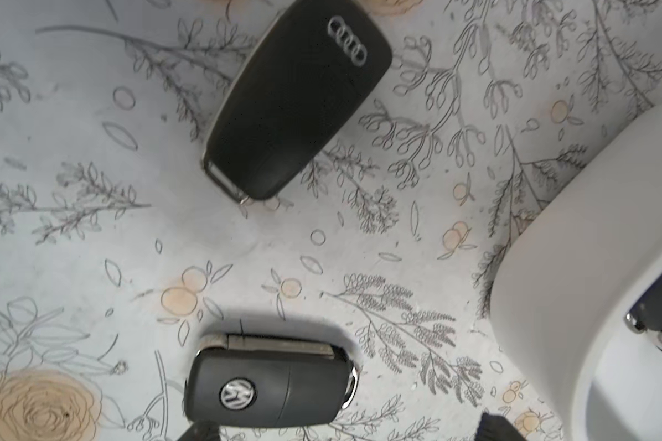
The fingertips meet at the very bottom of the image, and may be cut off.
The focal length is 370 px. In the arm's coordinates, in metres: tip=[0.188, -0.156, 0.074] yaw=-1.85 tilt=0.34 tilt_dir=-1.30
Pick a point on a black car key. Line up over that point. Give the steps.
Black car key: pixel (272, 387)
Going straight down, the gripper lands at: (297, 303)
Error right in the picture ≈ -0.013 m
Error up in the picture ≈ -0.024 m
Picture right, in the arm's axes = (cos(yaw), sin(yaw)) = (cos(-1.85), sin(-1.85)) = (-0.276, -0.961)
Picture up, in the arm's axes = (-sin(yaw), cos(yaw)) = (0.961, -0.276)
Move = error right × picture right + error up × picture up = -0.013 × (-0.276, -0.961) + (-0.024) × (0.961, -0.276) = (-0.019, 0.019) m
Target = tip + move = (0.188, -0.156) + (-0.019, 0.019) = (0.169, -0.137) m
Length of the move = √((-0.019)² + 0.019²) = 0.027 m
Lined up already (within 0.02 m)? 0.027 ≥ 0.02, so no
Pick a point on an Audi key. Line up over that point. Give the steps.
Audi key: pixel (299, 89)
Going straight down, the gripper lands at: (297, 303)
Error right in the picture ≈ 0.000 m
Error up in the picture ≈ 0.079 m
Picture right, in the arm's axes = (cos(yaw), sin(yaw)) = (cos(-1.85), sin(-1.85)) = (-0.276, -0.961)
Picture up, in the arm's axes = (-sin(yaw), cos(yaw)) = (0.961, -0.276)
Move = error right × picture right + error up × picture up = 0.000 × (-0.276, -0.961) + 0.079 × (0.961, -0.276) = (0.076, -0.022) m
Target = tip + move = (0.188, -0.156) + (0.076, -0.022) = (0.264, -0.178) m
Length of the move = √(0.076² + (-0.022)²) = 0.079 m
Lined up already (within 0.02 m)? 0.079 ≥ 0.02, so no
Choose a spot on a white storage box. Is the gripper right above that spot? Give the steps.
White storage box: pixel (552, 290)
Going straight down, the gripper lands at: (297, 303)
Error right in the picture ≈ 0.086 m
Error up in the picture ≈ 0.014 m
Picture right, in the arm's axes = (cos(yaw), sin(yaw)) = (cos(-1.85), sin(-1.85)) = (-0.276, -0.961)
Picture up, in the arm's axes = (-sin(yaw), cos(yaw)) = (0.961, -0.276)
Move = error right × picture right + error up × picture up = 0.086 × (-0.276, -0.961) + 0.014 × (0.961, -0.276) = (-0.010, -0.087) m
Target = tip + move = (0.188, -0.156) + (-0.010, -0.087) = (0.178, -0.243) m
Length of the move = √((-0.010)² + (-0.087)²) = 0.088 m
Lined up (within 0.02 m)? 0.088 ≥ 0.02, so no
